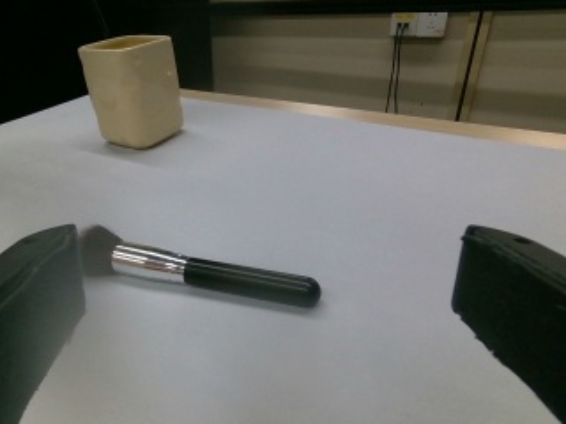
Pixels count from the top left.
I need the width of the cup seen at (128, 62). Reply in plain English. Around 95 millimetres, I'd say.
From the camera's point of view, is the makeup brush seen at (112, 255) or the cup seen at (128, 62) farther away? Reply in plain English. The cup is more distant.
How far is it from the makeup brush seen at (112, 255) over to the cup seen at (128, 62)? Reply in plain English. Approximately 222 millimetres.
